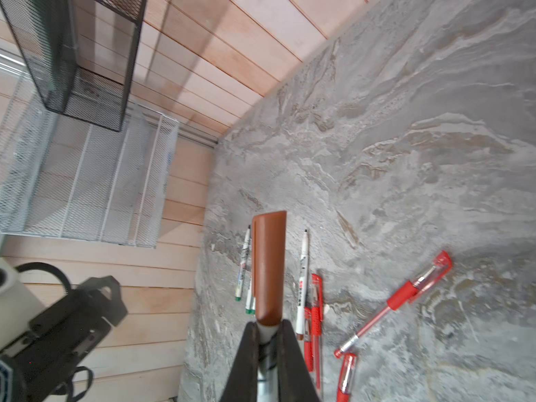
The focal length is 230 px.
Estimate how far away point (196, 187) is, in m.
0.760
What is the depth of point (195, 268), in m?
0.728
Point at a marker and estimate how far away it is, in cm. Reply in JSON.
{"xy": [244, 259], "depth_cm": 46.5}
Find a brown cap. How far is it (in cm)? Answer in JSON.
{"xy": [269, 316], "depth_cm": 8.2}
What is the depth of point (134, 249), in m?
0.639
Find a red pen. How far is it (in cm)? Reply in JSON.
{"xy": [411, 290], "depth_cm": 20.4}
